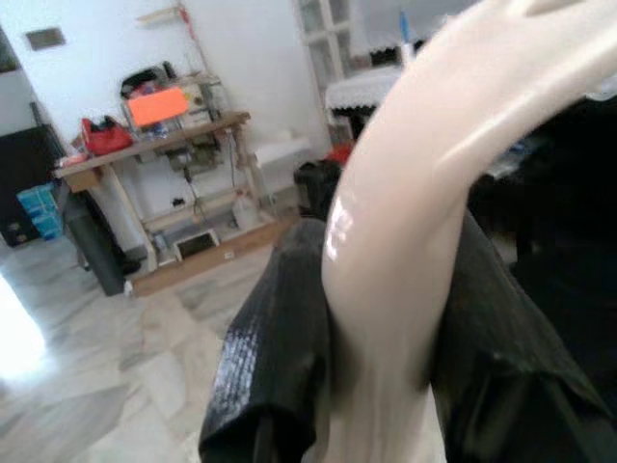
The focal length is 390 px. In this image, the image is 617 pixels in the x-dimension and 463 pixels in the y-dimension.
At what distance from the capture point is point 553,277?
37.41 inches

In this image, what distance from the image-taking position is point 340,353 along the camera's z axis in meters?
0.07

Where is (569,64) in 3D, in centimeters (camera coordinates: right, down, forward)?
(4.4, -2.7, 6.6)

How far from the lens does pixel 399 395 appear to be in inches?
2.94

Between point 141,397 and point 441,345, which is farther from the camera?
point 141,397

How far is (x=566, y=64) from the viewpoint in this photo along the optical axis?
0.07 metres

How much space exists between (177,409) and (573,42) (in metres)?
1.33

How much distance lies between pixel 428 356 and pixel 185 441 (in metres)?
1.20

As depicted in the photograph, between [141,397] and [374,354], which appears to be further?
[141,397]

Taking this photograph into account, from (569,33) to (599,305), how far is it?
102.5 centimetres

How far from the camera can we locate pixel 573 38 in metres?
0.06

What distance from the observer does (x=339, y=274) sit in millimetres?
63

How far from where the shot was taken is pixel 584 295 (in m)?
0.89

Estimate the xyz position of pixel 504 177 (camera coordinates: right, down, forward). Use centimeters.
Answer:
(51.7, -12.4, 103.1)

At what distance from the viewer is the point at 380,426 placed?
7.7 centimetres

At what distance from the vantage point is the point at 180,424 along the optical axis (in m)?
1.12

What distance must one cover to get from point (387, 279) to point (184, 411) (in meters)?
1.29

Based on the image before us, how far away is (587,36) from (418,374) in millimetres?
65

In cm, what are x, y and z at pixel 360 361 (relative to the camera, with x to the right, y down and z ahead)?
(0.9, 2.4, 6.9)
